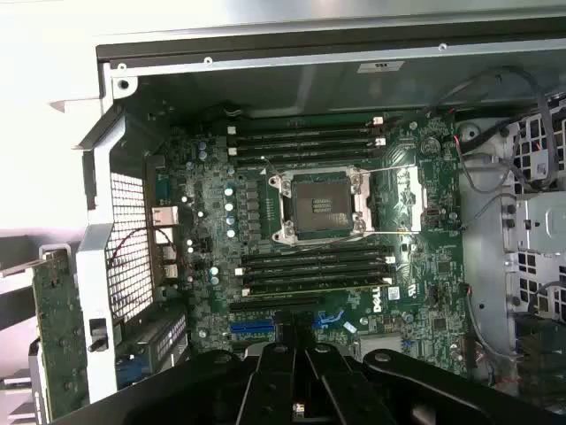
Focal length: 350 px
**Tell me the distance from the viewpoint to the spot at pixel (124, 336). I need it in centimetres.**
That's 22.6 centimetres.

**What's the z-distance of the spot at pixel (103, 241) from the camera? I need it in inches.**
It's 8.1 inches away.

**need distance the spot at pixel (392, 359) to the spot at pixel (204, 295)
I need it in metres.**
Roughly 0.277 metres in a straight line.

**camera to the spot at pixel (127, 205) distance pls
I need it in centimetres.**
Its depth is about 27.3 centimetres.

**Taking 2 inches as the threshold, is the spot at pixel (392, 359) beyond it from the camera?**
yes

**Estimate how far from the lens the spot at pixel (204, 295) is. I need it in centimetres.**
About 35.3 centimetres from the camera.

